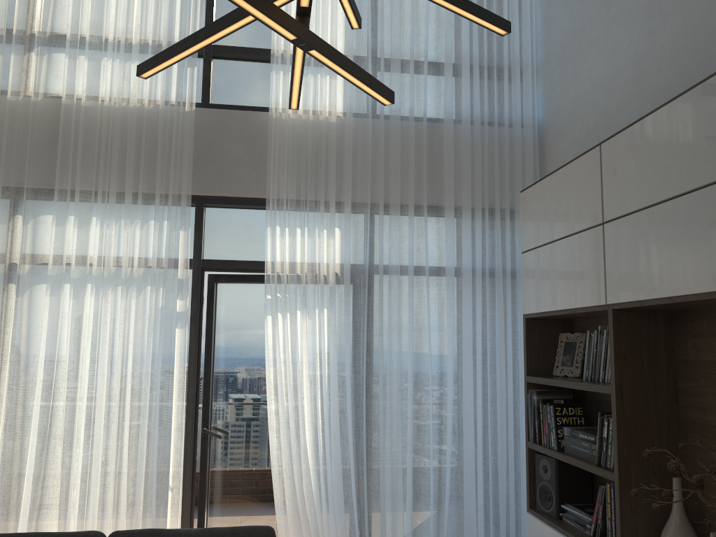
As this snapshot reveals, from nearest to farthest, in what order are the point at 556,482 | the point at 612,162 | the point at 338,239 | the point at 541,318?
the point at 612,162, the point at 556,482, the point at 541,318, the point at 338,239

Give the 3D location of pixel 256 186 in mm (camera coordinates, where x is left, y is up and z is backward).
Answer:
(694, 564, -4259)

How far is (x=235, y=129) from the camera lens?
4.28 metres

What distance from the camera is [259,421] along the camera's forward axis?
14.2ft

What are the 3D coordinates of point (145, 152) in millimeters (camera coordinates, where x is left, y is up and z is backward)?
(1374, 754, -4014)

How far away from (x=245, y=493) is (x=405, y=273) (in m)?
1.87

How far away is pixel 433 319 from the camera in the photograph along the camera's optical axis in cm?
427

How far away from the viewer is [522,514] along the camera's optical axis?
4071 mm

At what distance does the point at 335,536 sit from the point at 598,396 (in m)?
1.77

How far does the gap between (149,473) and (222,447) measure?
0.56m

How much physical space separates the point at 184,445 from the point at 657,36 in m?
3.64

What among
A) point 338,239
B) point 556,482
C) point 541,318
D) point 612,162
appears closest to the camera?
point 612,162

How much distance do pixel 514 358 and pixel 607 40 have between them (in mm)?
2115

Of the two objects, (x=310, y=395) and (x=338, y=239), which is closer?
(x=310, y=395)

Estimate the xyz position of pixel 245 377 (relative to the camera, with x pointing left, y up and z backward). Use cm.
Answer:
(79, -77, -436)

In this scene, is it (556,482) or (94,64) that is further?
(94,64)

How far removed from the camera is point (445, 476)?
158 inches

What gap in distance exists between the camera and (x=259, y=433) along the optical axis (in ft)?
14.2

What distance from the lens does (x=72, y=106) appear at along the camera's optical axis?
3988 mm

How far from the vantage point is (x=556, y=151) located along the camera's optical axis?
13.9ft

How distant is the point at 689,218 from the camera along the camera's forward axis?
2.35m

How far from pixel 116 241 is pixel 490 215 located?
8.35 feet

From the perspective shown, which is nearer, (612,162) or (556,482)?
(612,162)
